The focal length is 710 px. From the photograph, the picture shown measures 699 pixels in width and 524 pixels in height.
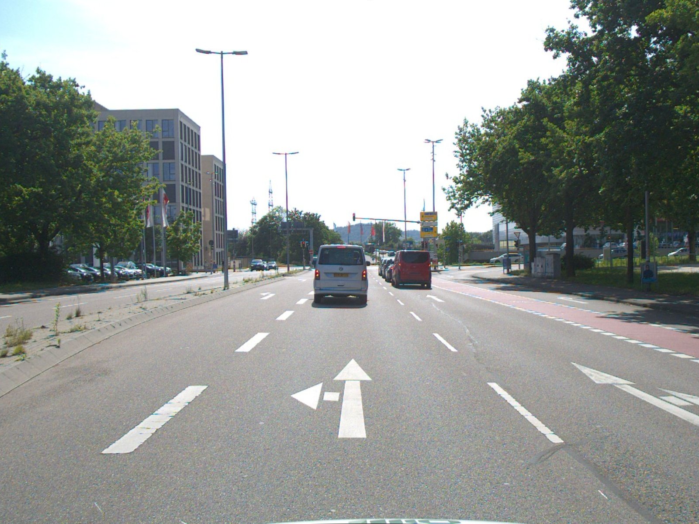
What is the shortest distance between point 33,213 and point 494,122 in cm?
3373

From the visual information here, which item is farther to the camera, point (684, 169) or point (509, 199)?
point (509, 199)

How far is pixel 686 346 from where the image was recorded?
12713 millimetres

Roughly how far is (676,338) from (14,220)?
38.8m

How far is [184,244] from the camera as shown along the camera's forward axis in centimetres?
7888

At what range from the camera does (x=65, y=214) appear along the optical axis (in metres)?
42.8

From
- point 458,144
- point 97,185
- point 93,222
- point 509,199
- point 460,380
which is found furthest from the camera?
point 458,144

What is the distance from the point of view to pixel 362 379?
8912 mm

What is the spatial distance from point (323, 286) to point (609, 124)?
12.1 metres

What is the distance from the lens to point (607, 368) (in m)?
10.0

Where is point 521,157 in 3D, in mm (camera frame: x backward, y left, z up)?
(-41890, -10283, 5928)

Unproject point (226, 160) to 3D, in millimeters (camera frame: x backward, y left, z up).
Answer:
(-32592, 5675, 4467)

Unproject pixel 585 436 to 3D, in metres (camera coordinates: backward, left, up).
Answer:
(-6.06, -2.04, -1.44)

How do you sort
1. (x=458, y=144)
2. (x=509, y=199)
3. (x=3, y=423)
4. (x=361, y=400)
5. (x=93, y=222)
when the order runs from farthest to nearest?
(x=458, y=144) → (x=509, y=199) → (x=93, y=222) → (x=361, y=400) → (x=3, y=423)

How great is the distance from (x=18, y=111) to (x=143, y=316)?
18.9 meters

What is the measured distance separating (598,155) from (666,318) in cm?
710

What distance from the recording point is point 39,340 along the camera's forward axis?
34.8 feet

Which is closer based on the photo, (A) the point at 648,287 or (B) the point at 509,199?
(A) the point at 648,287

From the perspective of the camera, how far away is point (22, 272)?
1774 inches

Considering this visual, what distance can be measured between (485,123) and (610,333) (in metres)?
46.3

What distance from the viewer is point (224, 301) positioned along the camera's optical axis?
78.2 feet

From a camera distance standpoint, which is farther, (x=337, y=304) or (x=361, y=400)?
(x=337, y=304)

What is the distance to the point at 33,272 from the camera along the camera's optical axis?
4498 centimetres
